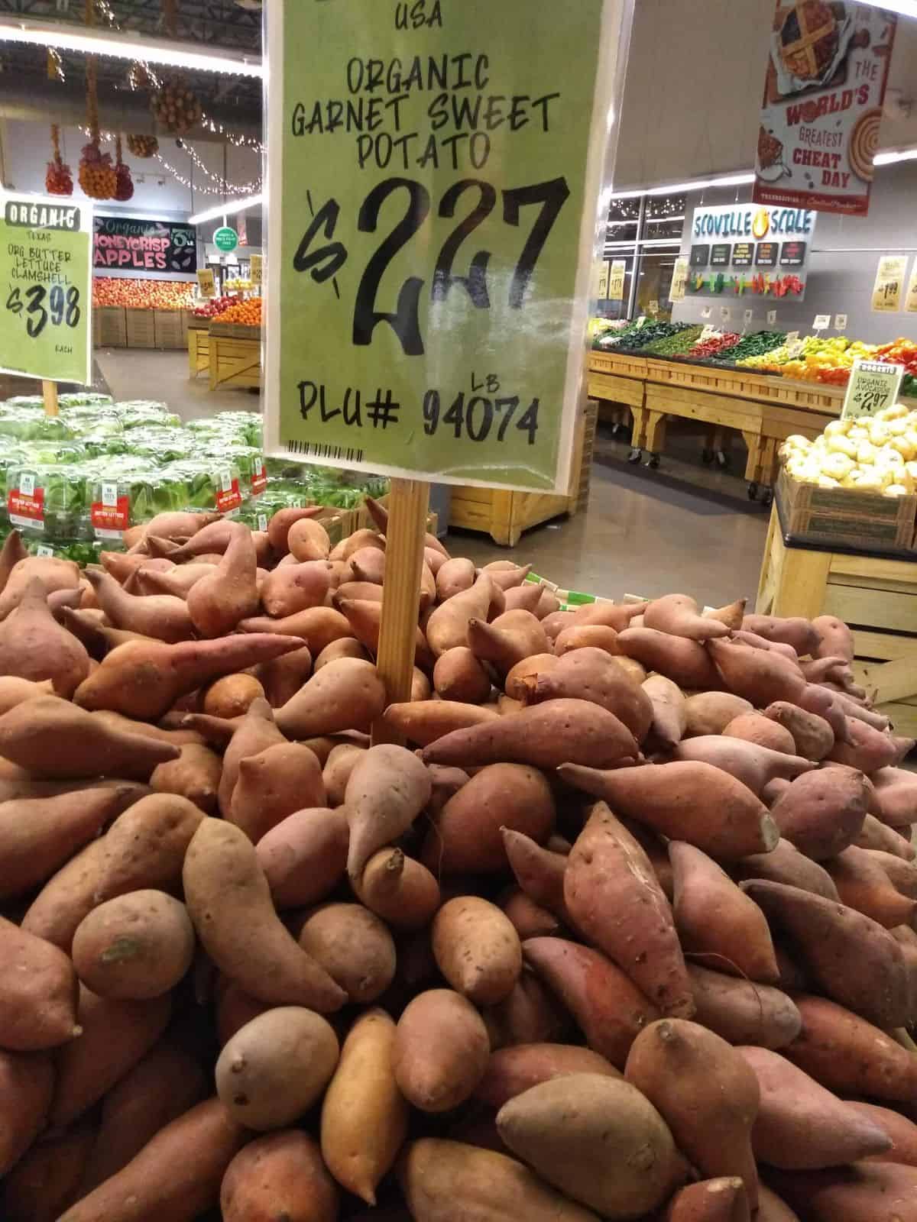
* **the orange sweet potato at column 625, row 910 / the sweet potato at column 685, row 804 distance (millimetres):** 110
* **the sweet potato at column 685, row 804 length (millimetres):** 160
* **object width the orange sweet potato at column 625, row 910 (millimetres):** 57
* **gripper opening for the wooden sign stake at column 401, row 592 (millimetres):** 27
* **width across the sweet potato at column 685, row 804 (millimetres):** 58
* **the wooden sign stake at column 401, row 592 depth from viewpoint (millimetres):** 957
